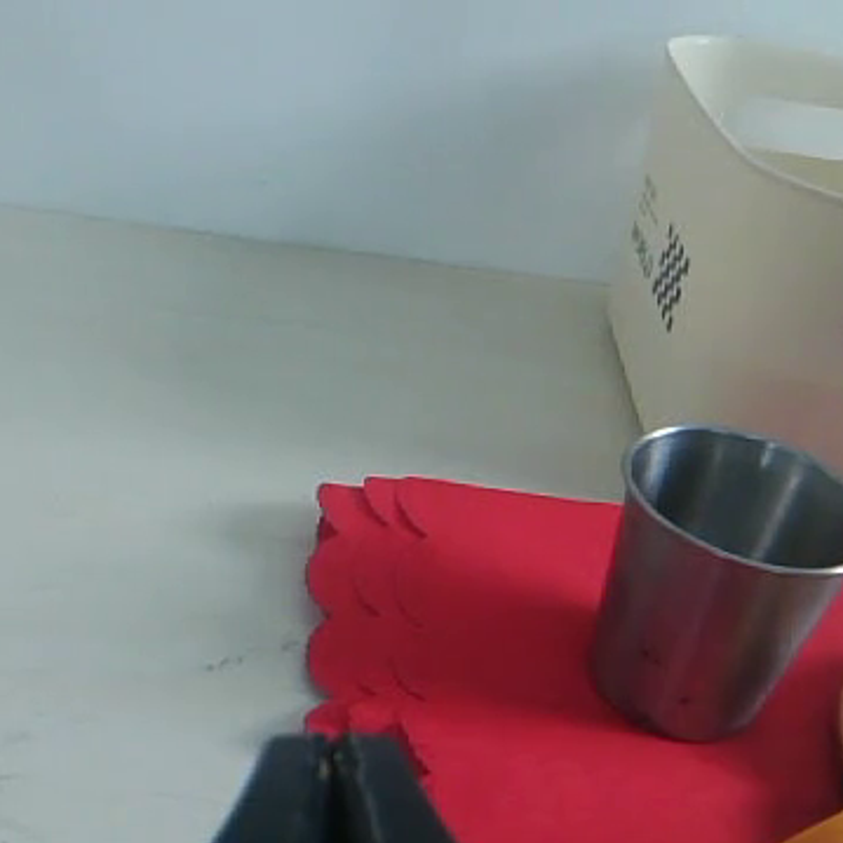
Q1. Find the true width of the cup. (Unit: meters) No need to be exact. Use a full sentence.
A1. The physical width of the cup comes out to 0.06 meters.

Q2. If you measured the cup with a tape, what would you get along its longest side? (Unit: meters) No need to be exact. Use a full sentence.
A2. Lengthwise, the cup comes in at around 0.10 meters.

